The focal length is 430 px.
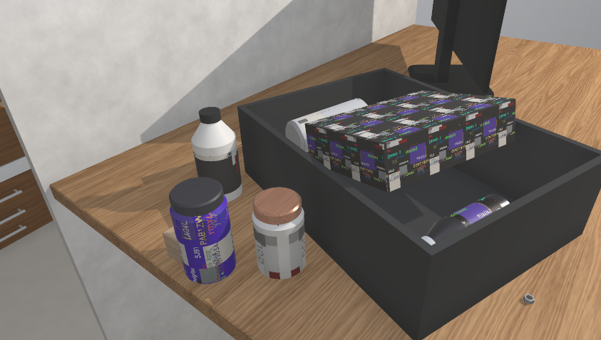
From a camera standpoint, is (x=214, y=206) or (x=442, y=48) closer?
(x=214, y=206)

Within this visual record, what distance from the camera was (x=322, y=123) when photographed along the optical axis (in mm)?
566

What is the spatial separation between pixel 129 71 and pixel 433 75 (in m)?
0.708

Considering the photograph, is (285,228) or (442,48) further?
(442,48)

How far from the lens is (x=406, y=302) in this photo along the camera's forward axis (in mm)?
426

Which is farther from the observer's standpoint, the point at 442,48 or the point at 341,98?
the point at 442,48

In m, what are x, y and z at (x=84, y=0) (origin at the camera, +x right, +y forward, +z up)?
(-0.336, 0.662, 0.263)

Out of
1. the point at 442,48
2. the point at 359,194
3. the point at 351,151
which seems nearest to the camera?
the point at 359,194

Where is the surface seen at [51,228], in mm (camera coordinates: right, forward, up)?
(-1089, 1865, -256)

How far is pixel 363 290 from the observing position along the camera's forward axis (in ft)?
1.617

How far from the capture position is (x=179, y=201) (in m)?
0.454

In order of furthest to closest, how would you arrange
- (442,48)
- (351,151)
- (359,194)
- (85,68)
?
(442,48) → (85,68) → (351,151) → (359,194)

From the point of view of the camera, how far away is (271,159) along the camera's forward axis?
1.998 ft

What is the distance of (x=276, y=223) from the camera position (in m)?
0.463

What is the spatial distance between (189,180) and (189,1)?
46.7cm

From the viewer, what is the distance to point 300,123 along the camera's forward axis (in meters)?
0.625

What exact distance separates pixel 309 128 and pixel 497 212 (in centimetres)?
25.8

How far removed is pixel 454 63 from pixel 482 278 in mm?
851

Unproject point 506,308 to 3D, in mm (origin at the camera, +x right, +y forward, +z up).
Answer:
(225, 465, -152)

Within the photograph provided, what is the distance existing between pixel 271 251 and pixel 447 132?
0.245 m

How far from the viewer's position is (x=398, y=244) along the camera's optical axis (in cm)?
40.6

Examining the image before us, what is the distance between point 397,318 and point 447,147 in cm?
20.3

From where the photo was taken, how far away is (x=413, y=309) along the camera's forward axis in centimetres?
41.9
